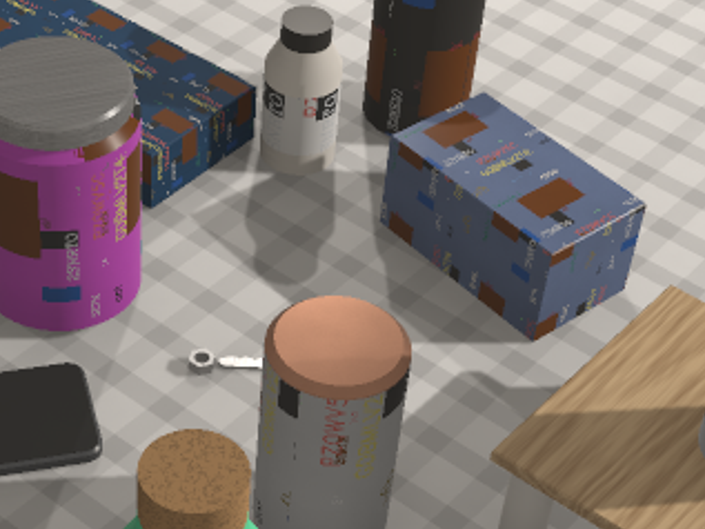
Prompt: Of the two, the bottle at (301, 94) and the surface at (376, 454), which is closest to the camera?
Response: the surface at (376, 454)

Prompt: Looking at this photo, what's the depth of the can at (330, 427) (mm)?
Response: 756 millimeters

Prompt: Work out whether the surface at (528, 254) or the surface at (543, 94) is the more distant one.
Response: the surface at (543, 94)

